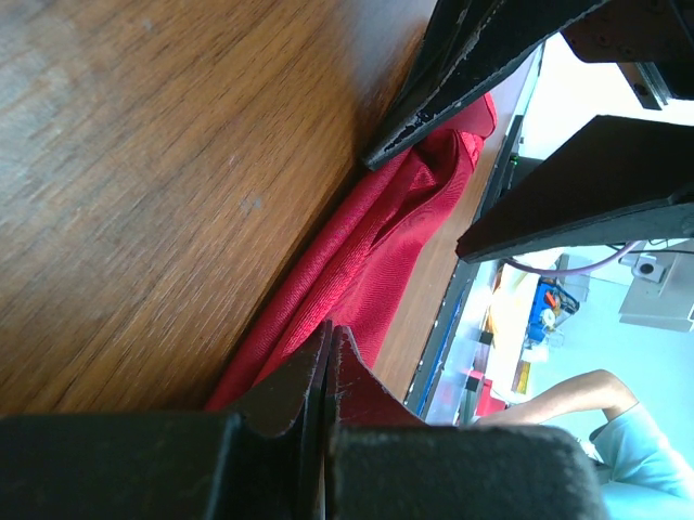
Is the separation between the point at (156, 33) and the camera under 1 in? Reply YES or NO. NO
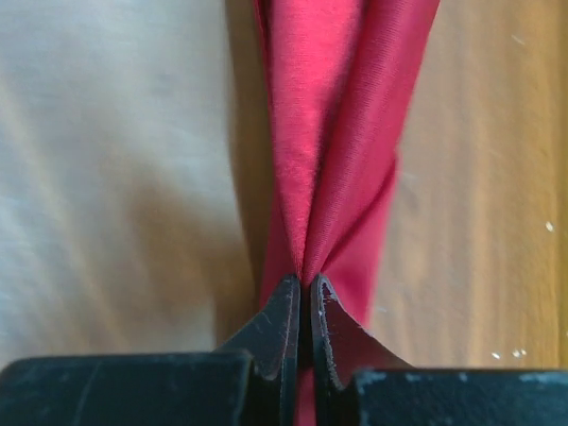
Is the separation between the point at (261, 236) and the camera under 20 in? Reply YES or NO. YES
